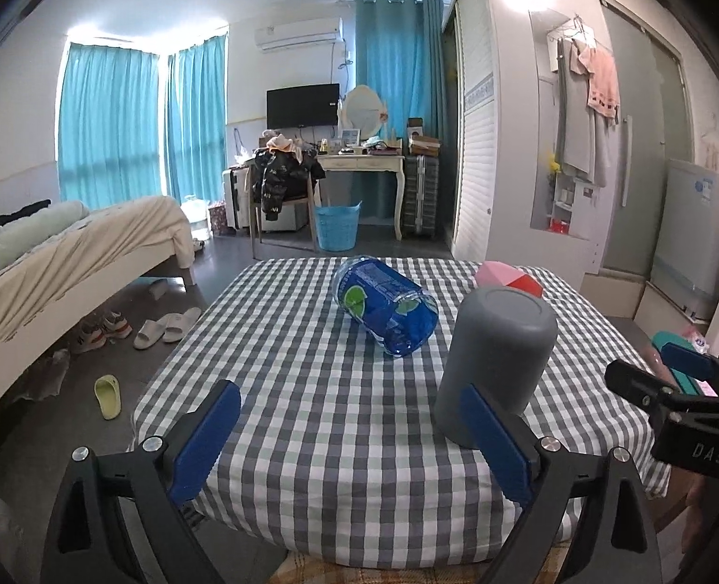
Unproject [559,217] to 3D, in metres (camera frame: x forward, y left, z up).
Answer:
(1.099, -0.947, 0.362)

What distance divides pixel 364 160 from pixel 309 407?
7.388 ft

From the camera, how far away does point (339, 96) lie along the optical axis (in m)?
2.25

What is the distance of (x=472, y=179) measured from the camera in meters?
1.53

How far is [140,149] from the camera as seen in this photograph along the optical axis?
2.30 m

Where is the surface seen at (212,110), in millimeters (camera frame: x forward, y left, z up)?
(2521, 1650, 2104)

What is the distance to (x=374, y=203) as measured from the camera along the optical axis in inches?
104.40

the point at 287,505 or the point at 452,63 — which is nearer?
the point at 287,505

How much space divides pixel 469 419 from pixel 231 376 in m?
0.21

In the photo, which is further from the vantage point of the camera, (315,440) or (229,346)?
(229,346)

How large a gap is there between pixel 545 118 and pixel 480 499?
4.593 feet

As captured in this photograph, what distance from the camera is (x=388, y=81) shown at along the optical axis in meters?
2.17

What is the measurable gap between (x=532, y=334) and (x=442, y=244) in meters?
2.28

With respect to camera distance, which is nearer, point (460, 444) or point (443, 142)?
point (460, 444)

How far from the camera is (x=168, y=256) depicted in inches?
52.62

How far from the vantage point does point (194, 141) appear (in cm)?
269.8

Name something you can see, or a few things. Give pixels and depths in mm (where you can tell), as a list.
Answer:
- checked tablecloth (313,357): 271 mm
- bed (69,259)
- grey cup (495,357): 146 mm
- blue-labelled plastic bottle (385,305): 252 mm

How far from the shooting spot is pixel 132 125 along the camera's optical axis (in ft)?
6.80
